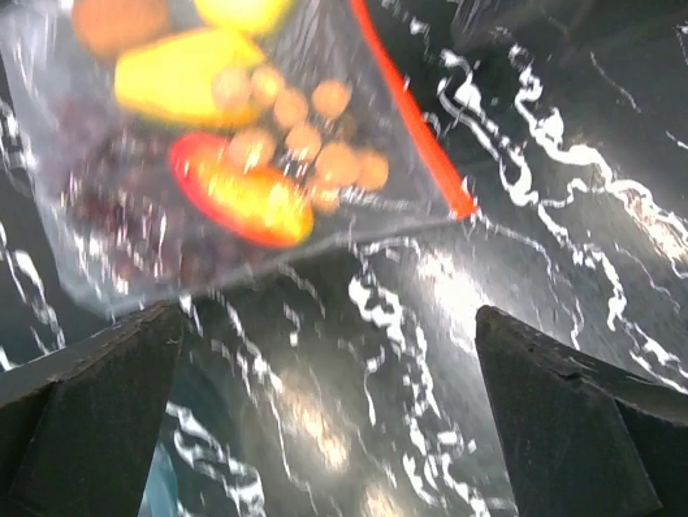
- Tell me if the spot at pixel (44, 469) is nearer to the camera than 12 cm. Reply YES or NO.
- YES
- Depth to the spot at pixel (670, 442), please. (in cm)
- 6.8 cm
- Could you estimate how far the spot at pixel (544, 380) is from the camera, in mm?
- 105 mm
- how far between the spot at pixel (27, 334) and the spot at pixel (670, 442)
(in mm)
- 416 mm
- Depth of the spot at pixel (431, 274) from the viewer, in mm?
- 353 mm
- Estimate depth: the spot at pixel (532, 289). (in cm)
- 34.7 cm
